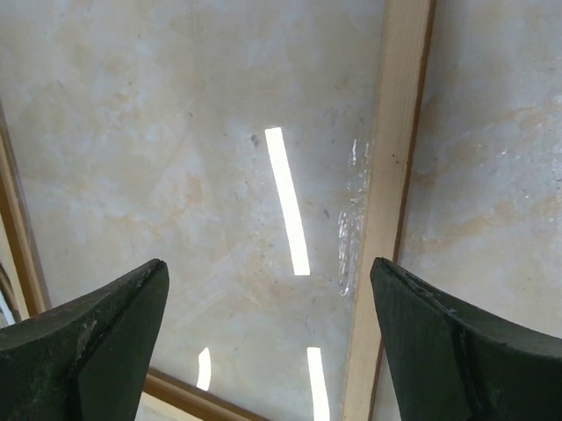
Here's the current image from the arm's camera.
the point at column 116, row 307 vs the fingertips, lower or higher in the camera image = lower
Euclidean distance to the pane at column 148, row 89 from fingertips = 0.147 metres
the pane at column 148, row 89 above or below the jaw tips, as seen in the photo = above
